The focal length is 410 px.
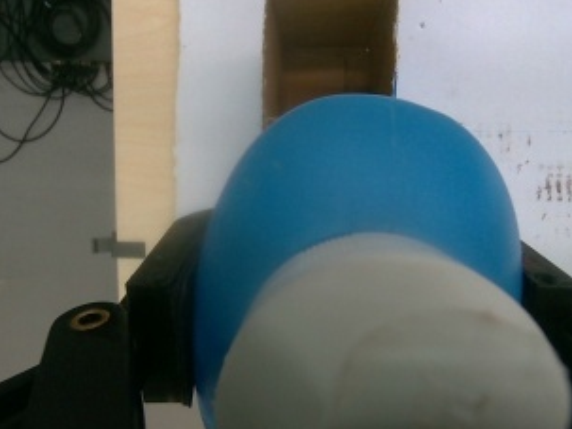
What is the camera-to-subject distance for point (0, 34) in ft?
3.85

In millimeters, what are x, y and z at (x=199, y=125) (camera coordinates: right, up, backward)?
(-104, 106, -491)

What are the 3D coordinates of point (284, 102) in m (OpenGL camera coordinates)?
(-0.002, 0.127, -0.468)

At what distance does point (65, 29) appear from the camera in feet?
3.74

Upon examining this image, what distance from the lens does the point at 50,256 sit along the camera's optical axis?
1275mm

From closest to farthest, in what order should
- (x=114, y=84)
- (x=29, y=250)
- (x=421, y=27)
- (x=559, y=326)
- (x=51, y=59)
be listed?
(x=559, y=326) → (x=421, y=27) → (x=114, y=84) → (x=51, y=59) → (x=29, y=250)

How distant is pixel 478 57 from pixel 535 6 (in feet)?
0.26

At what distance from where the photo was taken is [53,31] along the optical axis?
114.4 centimetres

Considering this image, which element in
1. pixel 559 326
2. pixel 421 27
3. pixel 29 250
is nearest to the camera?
pixel 559 326

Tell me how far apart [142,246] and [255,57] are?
0.28 meters

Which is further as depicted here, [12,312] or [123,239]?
[12,312]

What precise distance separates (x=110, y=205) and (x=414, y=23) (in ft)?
3.44

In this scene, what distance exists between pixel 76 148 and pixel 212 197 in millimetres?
923

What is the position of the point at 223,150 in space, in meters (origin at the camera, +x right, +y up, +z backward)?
(-0.074, 0.077, -0.491)

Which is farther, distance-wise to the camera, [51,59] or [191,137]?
[51,59]

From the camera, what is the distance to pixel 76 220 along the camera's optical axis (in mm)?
1253

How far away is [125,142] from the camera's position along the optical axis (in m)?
0.52

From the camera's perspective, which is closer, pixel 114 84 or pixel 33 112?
pixel 114 84

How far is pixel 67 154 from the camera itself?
1233mm

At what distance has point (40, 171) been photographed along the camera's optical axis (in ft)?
4.10

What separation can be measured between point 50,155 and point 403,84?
3.780 ft

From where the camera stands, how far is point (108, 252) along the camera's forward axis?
544 mm

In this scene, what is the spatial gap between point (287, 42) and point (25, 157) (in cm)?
113.6
